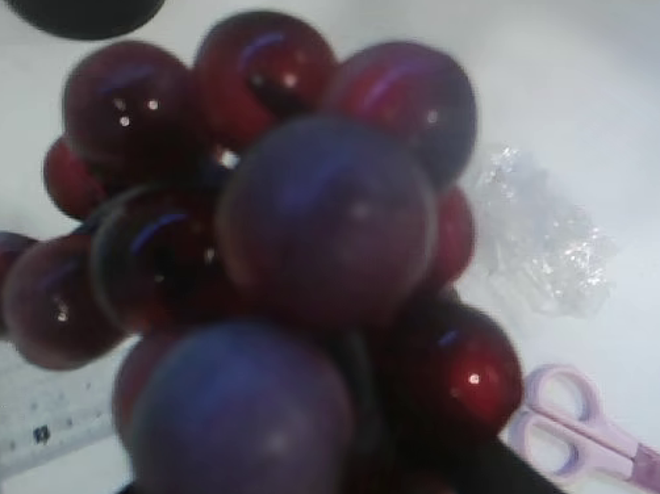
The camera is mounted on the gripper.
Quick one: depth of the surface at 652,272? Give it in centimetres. I'd say 33.3cm.
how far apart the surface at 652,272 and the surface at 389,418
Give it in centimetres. approx 28.7cm
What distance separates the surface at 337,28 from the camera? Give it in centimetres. Roughly 33.1cm from the viewpoint.
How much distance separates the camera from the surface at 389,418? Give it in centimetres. The camera is 9.1cm from the surface at 389,418.
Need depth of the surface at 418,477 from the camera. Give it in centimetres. About 7.9cm.
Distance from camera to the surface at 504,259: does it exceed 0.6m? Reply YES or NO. NO.
